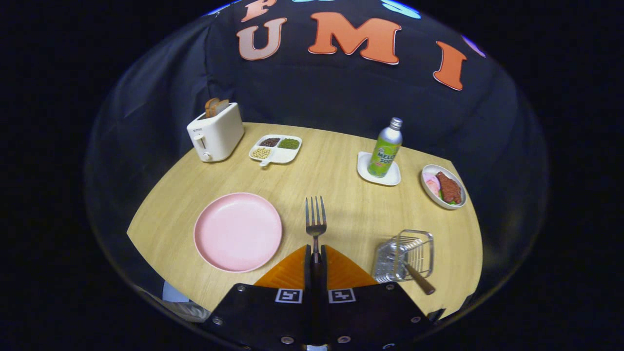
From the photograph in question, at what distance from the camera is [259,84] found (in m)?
0.613

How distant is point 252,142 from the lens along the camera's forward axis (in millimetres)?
566

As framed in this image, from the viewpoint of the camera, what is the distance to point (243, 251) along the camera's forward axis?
0.269 metres

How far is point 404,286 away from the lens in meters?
0.217

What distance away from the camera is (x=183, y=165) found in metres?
0.455

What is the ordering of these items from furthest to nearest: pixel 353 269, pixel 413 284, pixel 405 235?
pixel 405 235, pixel 413 284, pixel 353 269

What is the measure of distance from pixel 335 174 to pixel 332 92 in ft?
1.403

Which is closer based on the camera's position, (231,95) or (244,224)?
(244,224)

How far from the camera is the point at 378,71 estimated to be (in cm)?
43.9

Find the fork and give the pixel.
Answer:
(313,225)

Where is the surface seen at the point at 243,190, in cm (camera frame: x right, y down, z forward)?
(-19.6, 2.5, 39.5)

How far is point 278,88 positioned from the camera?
2.019 feet

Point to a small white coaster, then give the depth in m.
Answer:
(389, 179), 0.440 m

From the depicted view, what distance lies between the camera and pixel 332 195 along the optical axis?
0.397 m

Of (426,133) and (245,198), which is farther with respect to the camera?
(426,133)

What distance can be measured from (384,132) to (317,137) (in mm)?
314

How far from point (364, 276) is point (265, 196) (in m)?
0.343

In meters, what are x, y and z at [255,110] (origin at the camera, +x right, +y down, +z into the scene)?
(-0.337, -0.451, 0.749)

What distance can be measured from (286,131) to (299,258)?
62.1 centimetres
